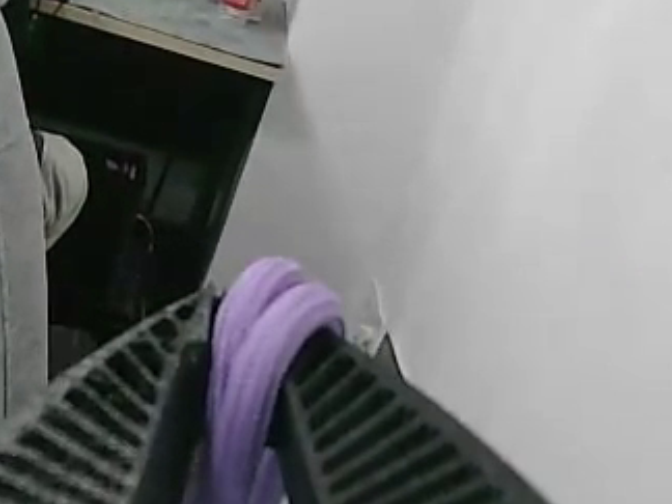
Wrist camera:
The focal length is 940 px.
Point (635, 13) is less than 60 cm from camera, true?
no
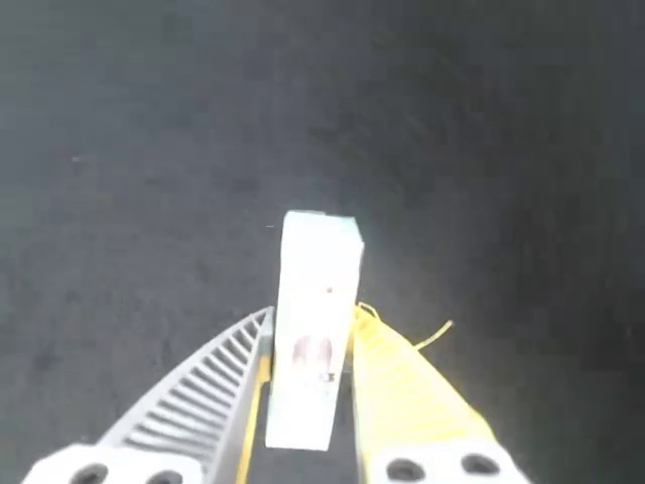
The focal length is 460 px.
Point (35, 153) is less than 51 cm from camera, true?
yes
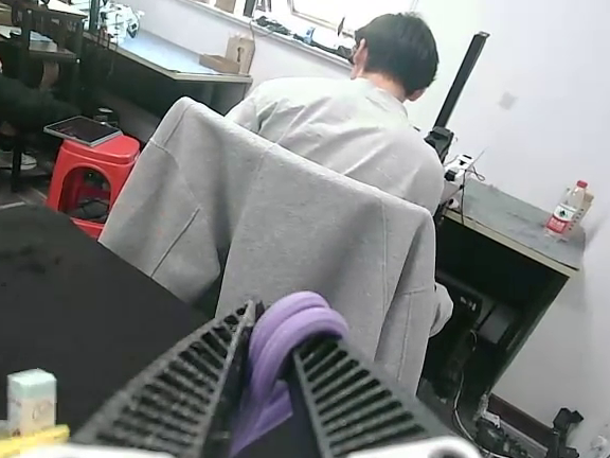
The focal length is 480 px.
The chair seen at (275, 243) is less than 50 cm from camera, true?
no
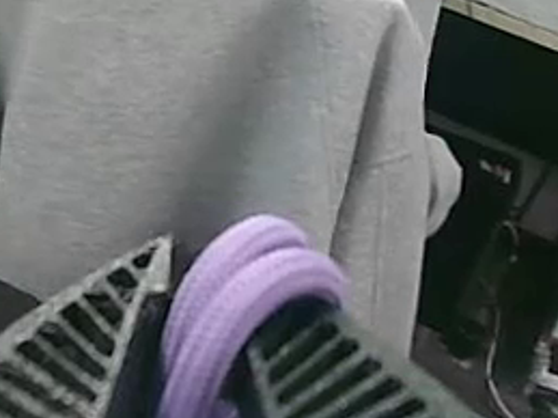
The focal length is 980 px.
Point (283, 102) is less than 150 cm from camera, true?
yes
